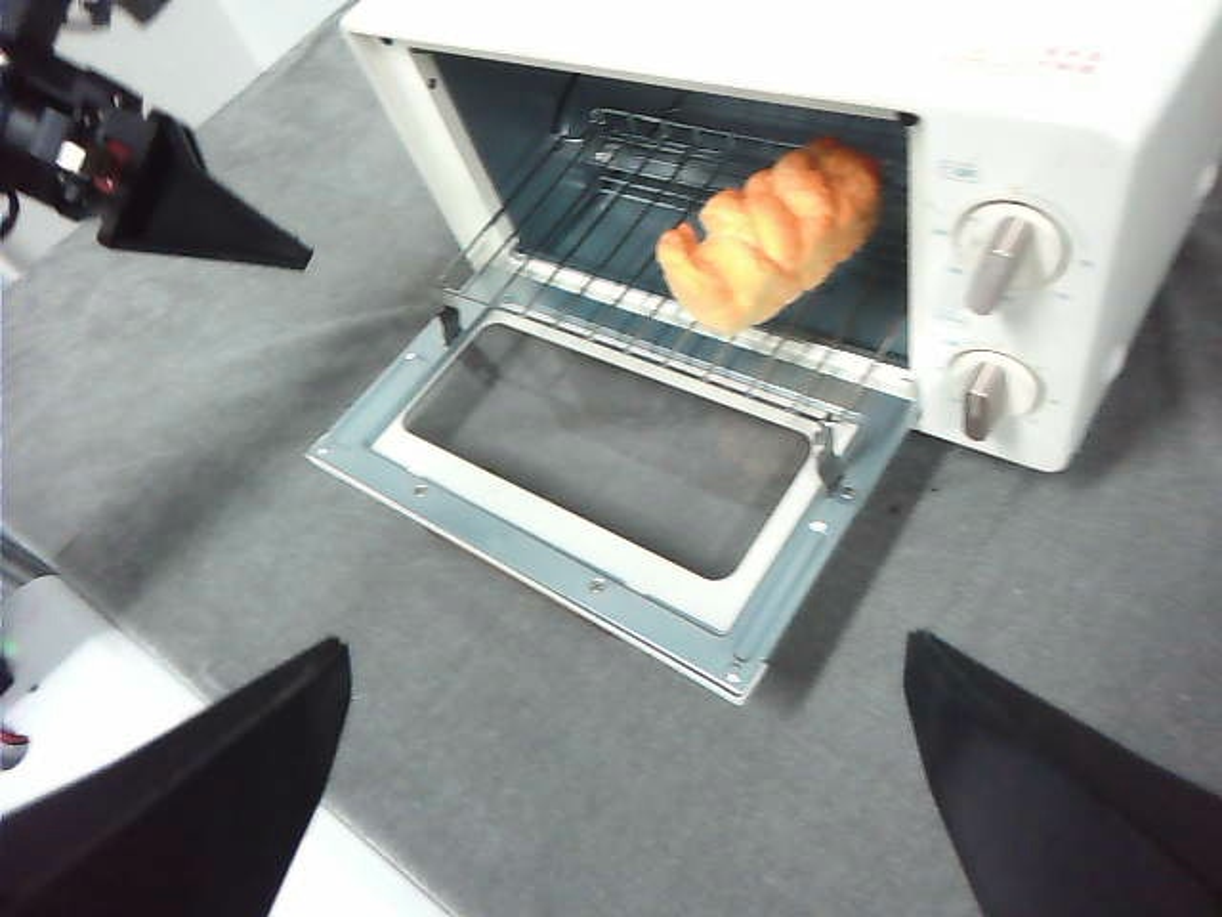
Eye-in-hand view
Would the bread located at (776, 230) make it through a 3 cm-wide passage? Yes or no? No.
How long is the bread located at (776, 230), as best you can tell? 10.4 cm.
Checking: how far is the bread located at (776, 230) from my camera right now? 37.4 cm.
